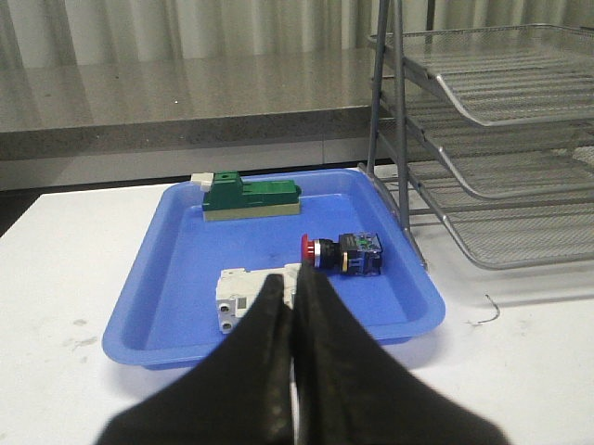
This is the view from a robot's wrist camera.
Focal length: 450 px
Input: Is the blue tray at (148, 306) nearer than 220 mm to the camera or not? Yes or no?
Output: No.
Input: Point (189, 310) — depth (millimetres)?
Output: ~404 mm.
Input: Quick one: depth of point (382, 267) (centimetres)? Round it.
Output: ~44 cm.
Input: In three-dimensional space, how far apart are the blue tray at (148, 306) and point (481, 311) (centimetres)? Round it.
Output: ~28 cm.
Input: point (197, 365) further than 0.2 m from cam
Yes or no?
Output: No.
